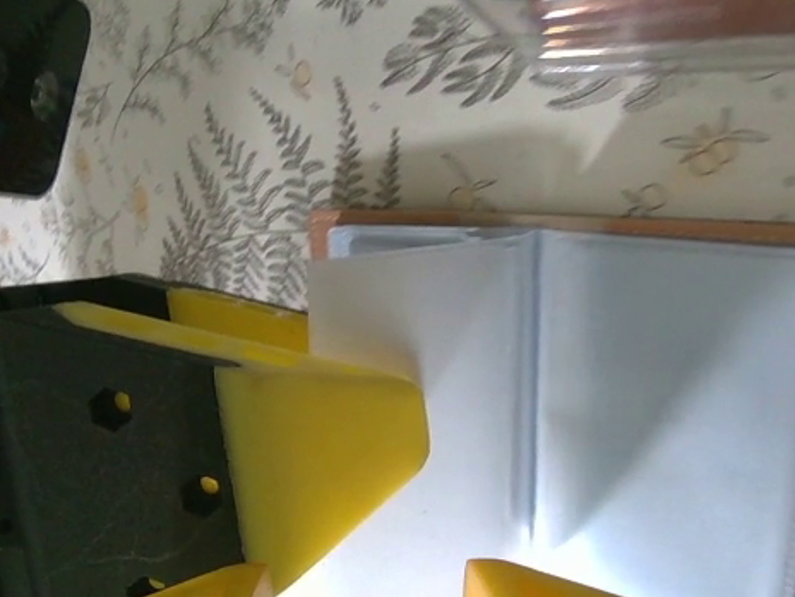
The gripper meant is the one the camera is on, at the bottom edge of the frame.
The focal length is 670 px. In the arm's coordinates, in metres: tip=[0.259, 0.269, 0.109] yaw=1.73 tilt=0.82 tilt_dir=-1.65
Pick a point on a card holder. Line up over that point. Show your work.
Card holder: at (667, 391)
Spot straight below the gripper: (638, 423)
Offset right in the picture ≈ 0.005 m
Offset up in the picture ≈ 0.008 m
Picture right, in the arm's axes = (cos(yaw), sin(yaw)) = (cos(1.73), sin(1.73)) = (-0.159, 0.987)
Picture up, in the arm's axes = (-sin(yaw), cos(yaw)) = (-0.987, -0.159)
Move = offset right * picture right + offset up * picture up = 0.005 * (-0.159, 0.987) + 0.008 * (-0.987, -0.159) = (-0.009, 0.004) m
New position = tip + move = (0.259, 0.269) + (-0.009, 0.004) = (0.250, 0.273) m
Distance to move = sqrt((-0.009)^2 + 0.004^2) = 0.010 m
Already lined up (within 0.02 m)? 0.010 < 0.02, so yes
